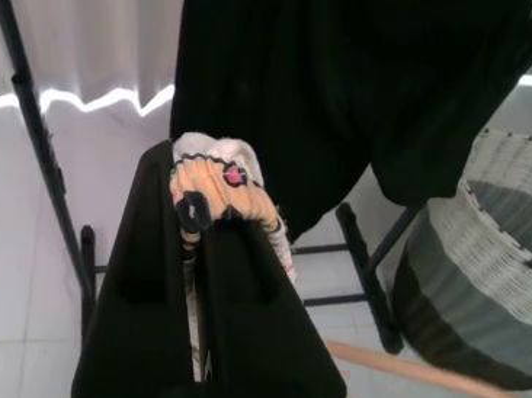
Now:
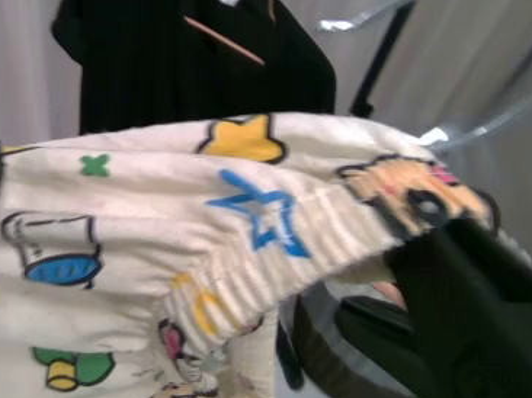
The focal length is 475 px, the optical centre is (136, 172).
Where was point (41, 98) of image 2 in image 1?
[131, 27]
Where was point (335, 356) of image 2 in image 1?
[442, 322]
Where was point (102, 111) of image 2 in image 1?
[209, 40]
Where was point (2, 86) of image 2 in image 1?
[91, 14]
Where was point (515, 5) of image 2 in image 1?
out of view
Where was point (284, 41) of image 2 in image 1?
out of view
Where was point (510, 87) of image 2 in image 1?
out of view
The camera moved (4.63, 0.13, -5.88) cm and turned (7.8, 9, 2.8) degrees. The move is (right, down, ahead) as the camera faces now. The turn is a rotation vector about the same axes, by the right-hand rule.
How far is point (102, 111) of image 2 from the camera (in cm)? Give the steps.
Same point in image 1: (209, 40)
Lens distortion: small
With the camera's turn undone = (209, 40) rotated by (-7.8, -9, -2.8) degrees = (128, 107)
Shift in x = 128 − 102 = 26 px
Pixels from centre = 128 − 136 = -8 px
Depth = (focal length × move right − pixels from centre × move ahead) / shift = (475 × 4.63 − (-8) × (-5.88)) / 26 = (2199.25 − 47.04) / 26 = 2152.21 / 26 = 82.8 cm
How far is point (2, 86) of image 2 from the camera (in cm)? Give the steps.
Same point in image 1: (91, 14)
Lens distortion: small
With the camera's turn undone = (91, 14) rotated by (-7.8, -9, -2.8) degrees = (11, 84)
Shift in x = 11 − 2 = 9 px, too small to triangulate
Depth by eye ≈ 144.2 cm
